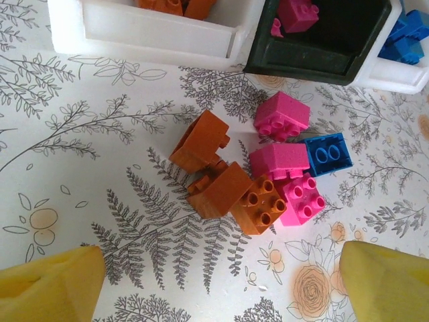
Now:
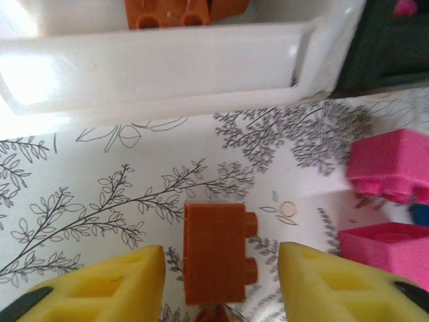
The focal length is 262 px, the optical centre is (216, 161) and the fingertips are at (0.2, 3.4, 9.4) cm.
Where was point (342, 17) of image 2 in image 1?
[250, 26]
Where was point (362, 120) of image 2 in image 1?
[262, 97]
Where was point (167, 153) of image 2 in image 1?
[150, 93]
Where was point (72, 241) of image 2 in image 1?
[86, 134]
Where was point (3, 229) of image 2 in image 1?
[40, 118]
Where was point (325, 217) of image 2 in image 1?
[242, 145]
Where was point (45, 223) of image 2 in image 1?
[69, 119]
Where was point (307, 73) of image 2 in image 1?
[233, 52]
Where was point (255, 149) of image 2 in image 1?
[203, 100]
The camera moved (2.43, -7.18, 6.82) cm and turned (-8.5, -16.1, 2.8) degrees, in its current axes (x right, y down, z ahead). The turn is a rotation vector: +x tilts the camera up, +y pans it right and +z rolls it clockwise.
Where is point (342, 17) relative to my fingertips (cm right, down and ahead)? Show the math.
Same point in image 1: (250, 26)
Lens distortion: small
With the camera's turn undone = (250, 26) rotated by (8.5, 16.1, -2.8) degrees = (329, -46)
Parallax in y = -46 − 17 = -63 px
Pixels from centre = -46 − 161 = -207 px
Depth = (focal length × move down − pixels from centre × move ahead) / parallax = (262 × (-7.18) − (-207) × 6.82) / (-63) = (-1881.16 − (-1411.74)) / (-63) = -469.42 / (-63) = 7.5 cm
Right of the camera = (x − centre x) × depth / focal length = (342 − 216) × 7.5 / 262 = 3.6 cm
Down from the camera = (y − centre y) × depth / focal length = (17 − 161) × 7.5 / 262 = -4.1 cm
Offset = (right, down, depth) − fingertips = (3.6, -4.1, 7.5) − (0.2, 3.4, 9.4) = (3.4, -7.5, -1.9) cm
Between the fingers? no
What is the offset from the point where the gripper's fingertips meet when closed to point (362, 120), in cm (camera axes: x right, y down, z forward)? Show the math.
Same point in image 1: (262, 97)
Lens distortion: small
With the camera's turn undone = (262, 97) rotated by (8.5, 16.1, -2.8) degrees = (344, 40)
Parallax in y = 40 − 120 = -80 px
Pixels from centre = 40 − 161 = -121 px
Depth = (focal length × move down − pixels from centre × move ahead) / parallax = (262 × (-7.18) − (-121) × 6.82) / (-80) = (-1881.16 − (-825.22)) / (-80) = -1055.94 / (-80) = 13.2 cm
Right of the camera = (x − centre x) × depth / focal length = (362 − 216) × 13.2 / 262 = 7.4 cm
Down from the camera = (y − centre y) × depth / focal length = (120 − 161) × 13.2 / 262 = -2.1 cm
Offset = (right, down, depth) − fingertips = (7.4, -2.1, 13.2) − (0.2, 3.4, 9.4) = (7.2, -5.5, 3.8) cm
Between the fingers? no
